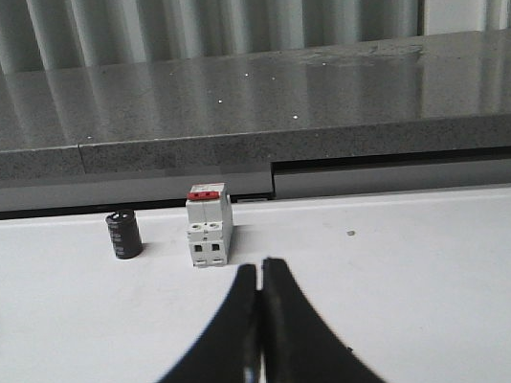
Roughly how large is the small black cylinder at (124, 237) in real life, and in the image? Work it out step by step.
Actual size ~ 5.2 cm
Edge pixels: (118, 210), (130, 258)
Apparent size = sqrt((130 - 118)**2 + (258 - 210)**2) = 49 px
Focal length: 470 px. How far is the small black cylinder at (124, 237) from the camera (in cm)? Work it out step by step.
Depth = focal length * actual size / apparent size = 470 * 5.2 / 49 = 49.9 cm
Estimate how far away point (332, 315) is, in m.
0.393
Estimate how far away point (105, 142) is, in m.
0.566
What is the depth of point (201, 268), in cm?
47.6
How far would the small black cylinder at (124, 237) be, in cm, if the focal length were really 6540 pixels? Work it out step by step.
Depth = focal length * actual size / apparent size = 6540 * 5.2 / 49 = 694.0 cm
